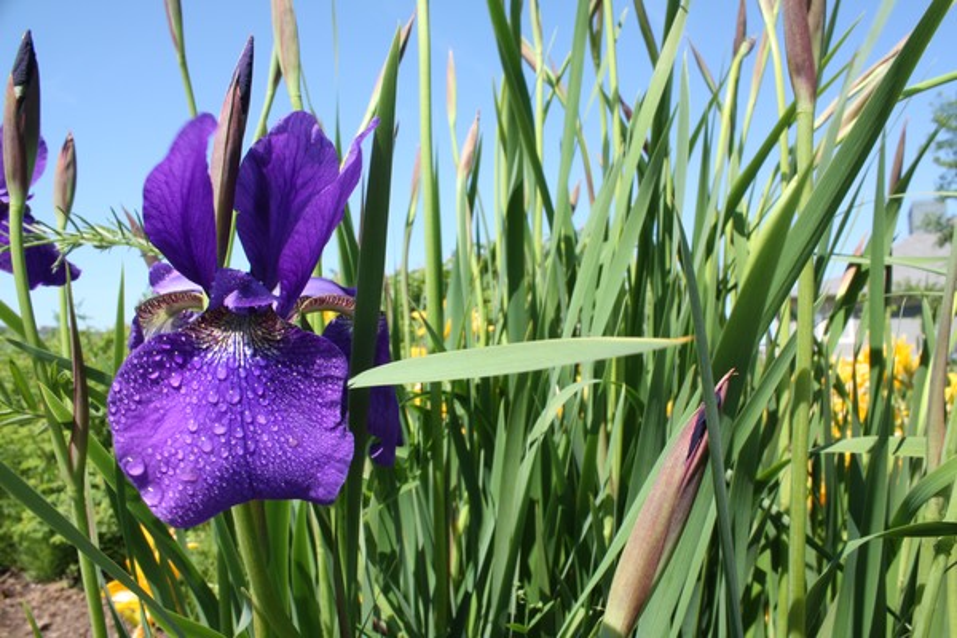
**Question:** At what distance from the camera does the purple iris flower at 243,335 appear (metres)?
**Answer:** about 0.352 m

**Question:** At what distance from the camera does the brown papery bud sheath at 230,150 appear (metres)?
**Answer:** about 0.344 m

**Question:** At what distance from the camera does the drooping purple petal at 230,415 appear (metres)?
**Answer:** about 0.331 m

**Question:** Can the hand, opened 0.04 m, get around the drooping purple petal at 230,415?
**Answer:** nope

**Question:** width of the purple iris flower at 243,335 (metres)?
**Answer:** about 0.067 m

